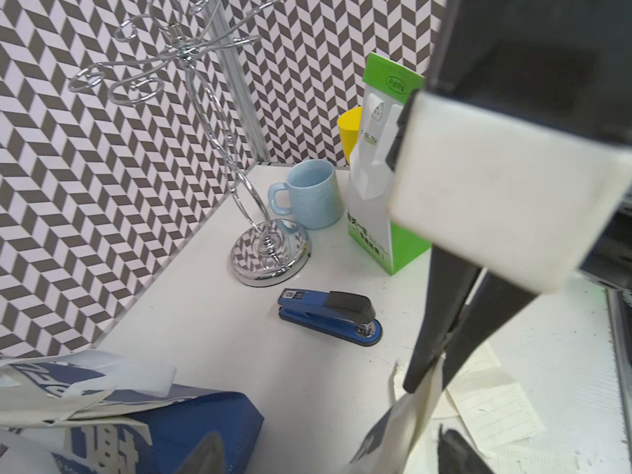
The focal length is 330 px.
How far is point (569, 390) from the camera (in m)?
0.364
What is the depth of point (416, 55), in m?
0.595
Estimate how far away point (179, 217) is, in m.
0.703
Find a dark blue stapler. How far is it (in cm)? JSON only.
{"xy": [331, 313], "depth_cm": 45.1}
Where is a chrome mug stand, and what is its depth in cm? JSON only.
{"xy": [267, 253], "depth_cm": 59.4}
